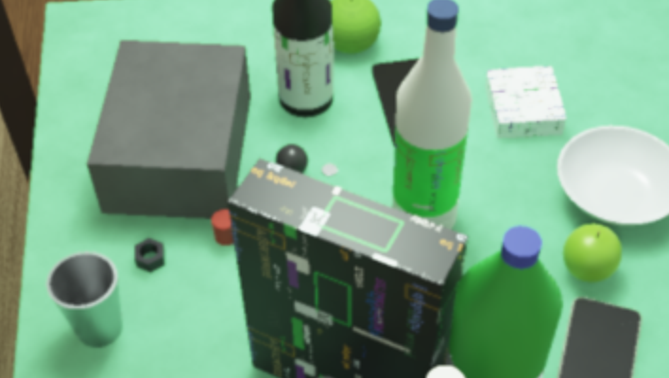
[request] Which one is more in the foreground, the box @ (524, 103) or the spot at (373, 239)? Tell me briefly.
[reply] Closer: the spot at (373, 239)
[request] Give me the depth of the spot at (324, 21). Answer in a sentence.
[reply] I'd say 120 centimeters.
[request] Depth to the bottle @ (431, 123), please. Answer in a sentence.
[reply] It's roughly 104 centimeters from the lens.
[request] What depth would a depth sensor at the camera report for the spot at (439, 59)? Tell me briefly.
[reply] Roughly 100 centimeters from the viewpoint.
[request] Determine whether the spot at (290, 163) is located at a distance greater than 50 centimeters from the camera. Yes or no?
[reply] yes
[request] If I drew a straight line from the bottle @ (431, 123) to the box @ (524, 103), how long would it be? Tell me briefly.
[reply] About 28 centimeters, straight-line.
